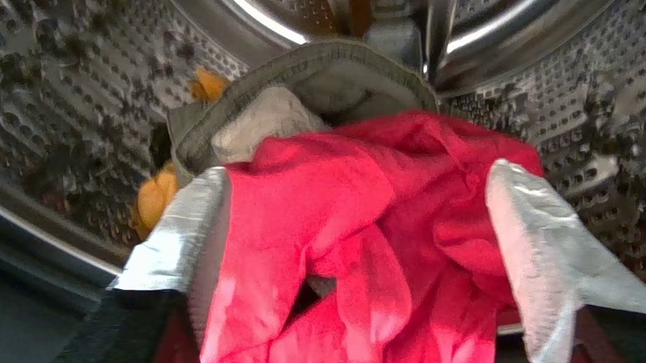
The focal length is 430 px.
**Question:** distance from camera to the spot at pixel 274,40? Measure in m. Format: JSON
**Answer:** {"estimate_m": 0.57}

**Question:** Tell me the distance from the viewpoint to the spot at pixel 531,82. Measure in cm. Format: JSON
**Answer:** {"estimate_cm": 47}

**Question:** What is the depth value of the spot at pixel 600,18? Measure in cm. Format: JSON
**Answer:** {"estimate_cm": 41}

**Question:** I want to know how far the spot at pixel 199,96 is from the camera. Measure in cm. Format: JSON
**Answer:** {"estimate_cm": 48}

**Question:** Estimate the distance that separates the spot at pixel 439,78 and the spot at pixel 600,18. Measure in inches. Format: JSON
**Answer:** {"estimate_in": 8}

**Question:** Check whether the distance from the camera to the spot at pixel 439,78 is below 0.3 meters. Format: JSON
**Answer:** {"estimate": false}

